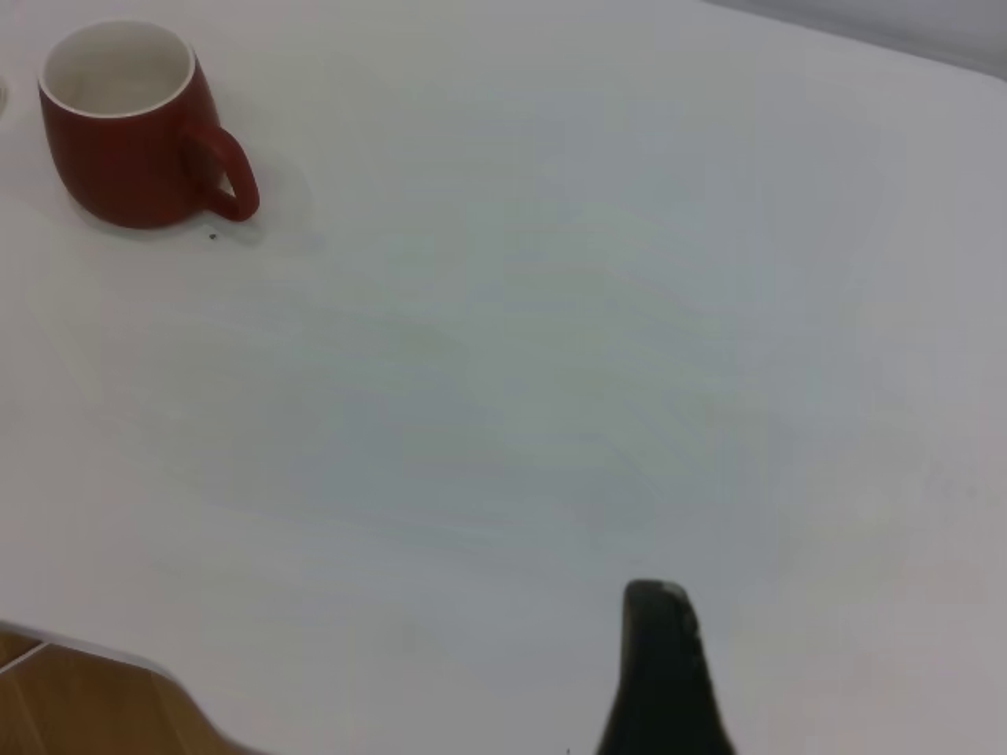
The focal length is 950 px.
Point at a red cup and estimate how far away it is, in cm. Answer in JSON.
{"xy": [134, 134], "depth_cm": 50.5}
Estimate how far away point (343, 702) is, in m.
0.442
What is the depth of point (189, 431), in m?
0.505
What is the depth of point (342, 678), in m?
0.448
